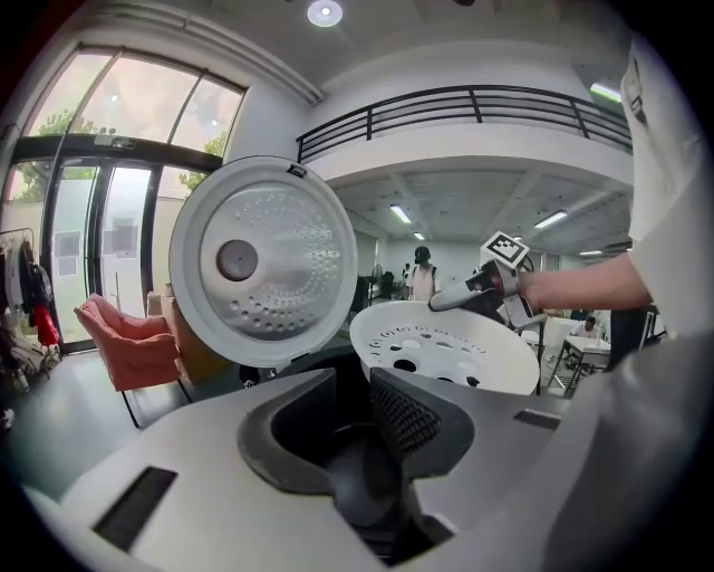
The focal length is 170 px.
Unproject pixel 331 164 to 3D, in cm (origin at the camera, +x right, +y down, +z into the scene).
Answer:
(-34.2, -193.5, 232.0)

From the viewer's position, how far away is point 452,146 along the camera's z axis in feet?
5.013

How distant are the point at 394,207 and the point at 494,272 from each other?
11.391 ft

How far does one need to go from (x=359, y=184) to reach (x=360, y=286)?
8.434ft

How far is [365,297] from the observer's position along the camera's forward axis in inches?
186.88

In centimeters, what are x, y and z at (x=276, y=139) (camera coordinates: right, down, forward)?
(-141.0, -269.4, 232.1)

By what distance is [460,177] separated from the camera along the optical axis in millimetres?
2152

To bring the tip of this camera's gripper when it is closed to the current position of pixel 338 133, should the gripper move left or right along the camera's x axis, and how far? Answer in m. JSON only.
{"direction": "left", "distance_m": 0.272}

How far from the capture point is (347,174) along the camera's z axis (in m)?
2.274

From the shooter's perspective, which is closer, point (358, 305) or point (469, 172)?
point (469, 172)

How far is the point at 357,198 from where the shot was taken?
3523 millimetres

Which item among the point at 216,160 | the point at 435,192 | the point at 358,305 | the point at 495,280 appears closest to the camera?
the point at 495,280

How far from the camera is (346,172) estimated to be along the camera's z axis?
2230 millimetres

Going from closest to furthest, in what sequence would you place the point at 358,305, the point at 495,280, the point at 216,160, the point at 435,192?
the point at 495,280, the point at 216,160, the point at 435,192, the point at 358,305

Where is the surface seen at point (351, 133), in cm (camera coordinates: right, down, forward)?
(-2.5, -263.7, 230.6)

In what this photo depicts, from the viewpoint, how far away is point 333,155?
7.499 ft

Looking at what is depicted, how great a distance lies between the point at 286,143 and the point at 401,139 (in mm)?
2179

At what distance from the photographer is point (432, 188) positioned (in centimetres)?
266.5

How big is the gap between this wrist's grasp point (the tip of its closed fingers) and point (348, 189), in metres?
3.634

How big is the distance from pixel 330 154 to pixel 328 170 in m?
0.285

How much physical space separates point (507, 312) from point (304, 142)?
4033mm

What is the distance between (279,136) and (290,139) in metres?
0.258

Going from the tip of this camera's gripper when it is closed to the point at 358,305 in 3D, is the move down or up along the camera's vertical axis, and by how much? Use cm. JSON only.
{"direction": "down", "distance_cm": 48.1}

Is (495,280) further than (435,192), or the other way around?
(435,192)

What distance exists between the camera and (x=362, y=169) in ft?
6.925

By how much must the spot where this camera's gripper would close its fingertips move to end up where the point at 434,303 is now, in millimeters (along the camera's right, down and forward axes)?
(114, -28, 129)
